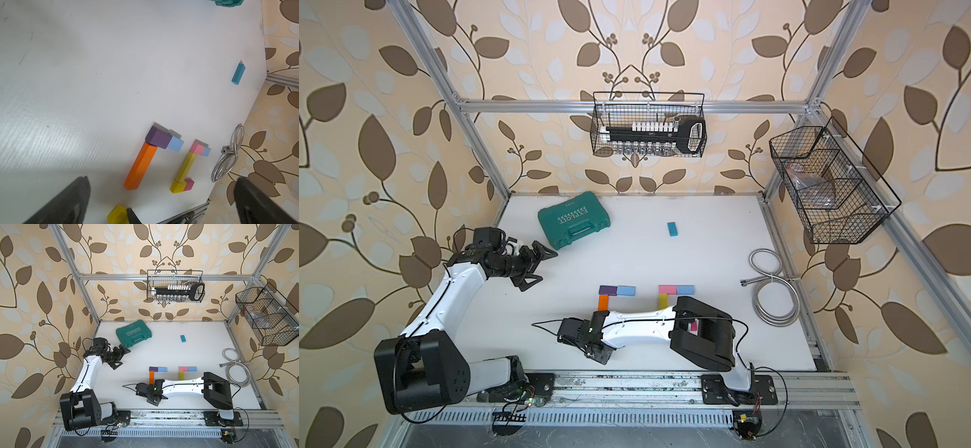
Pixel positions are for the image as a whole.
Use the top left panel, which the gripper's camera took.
Tell me whether the magenta block @ (189, 184) is left or right of the end effector. -> right
Identify whether the yellow block @ (119, 218) is left or right of the gripper in the image. -> left
How far above or below the gripper's pointing line does the yellow block @ (119, 218) sit in the in-hand camera? In centimetres, please. -> down 23.4 centimeters
Is the yellow block @ (119, 218) beyond where the jaws end up after a 5 centimeters advance along their pointing direction? Reply YES or NO. -> YES
What's the forward offset of the magenta block @ (189, 184) from the fingertips along the tool axis? In centimetres, please. -> 25.5 centimeters
